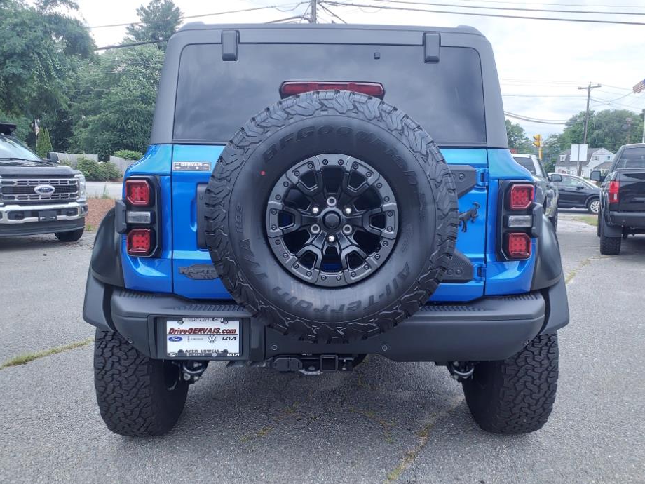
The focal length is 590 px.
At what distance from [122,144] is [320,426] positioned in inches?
1845

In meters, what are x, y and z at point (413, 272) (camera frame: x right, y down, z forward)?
(0.35, 0.12, 2.27)

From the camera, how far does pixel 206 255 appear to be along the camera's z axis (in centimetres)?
258

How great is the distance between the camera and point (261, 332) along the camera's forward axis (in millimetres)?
2540

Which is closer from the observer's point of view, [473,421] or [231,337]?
[231,337]

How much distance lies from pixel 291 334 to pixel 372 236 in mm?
516

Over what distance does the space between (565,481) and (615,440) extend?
0.59m

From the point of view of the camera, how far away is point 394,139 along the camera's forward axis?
7.41 feet

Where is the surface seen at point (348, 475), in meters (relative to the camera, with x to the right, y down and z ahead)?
(0.12, 1.07, 2.70)

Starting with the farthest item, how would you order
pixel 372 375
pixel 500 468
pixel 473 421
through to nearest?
pixel 372 375 → pixel 473 421 → pixel 500 468

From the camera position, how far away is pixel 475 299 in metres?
2.68

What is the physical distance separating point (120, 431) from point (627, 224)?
8323 mm

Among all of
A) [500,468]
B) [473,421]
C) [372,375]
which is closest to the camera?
[500,468]

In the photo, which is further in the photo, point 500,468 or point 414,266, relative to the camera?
point 500,468

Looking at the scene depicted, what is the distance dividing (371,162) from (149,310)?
1145 millimetres

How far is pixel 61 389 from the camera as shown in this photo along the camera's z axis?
12.1 feet

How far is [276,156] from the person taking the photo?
227 cm

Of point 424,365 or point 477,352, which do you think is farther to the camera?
point 424,365

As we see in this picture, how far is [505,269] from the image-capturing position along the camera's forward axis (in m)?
2.66

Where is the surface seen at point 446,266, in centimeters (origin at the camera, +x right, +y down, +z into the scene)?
(49, 10, 231)

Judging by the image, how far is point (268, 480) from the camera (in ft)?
8.68

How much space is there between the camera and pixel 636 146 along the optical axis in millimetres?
9852

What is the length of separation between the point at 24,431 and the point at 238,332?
1.47 m
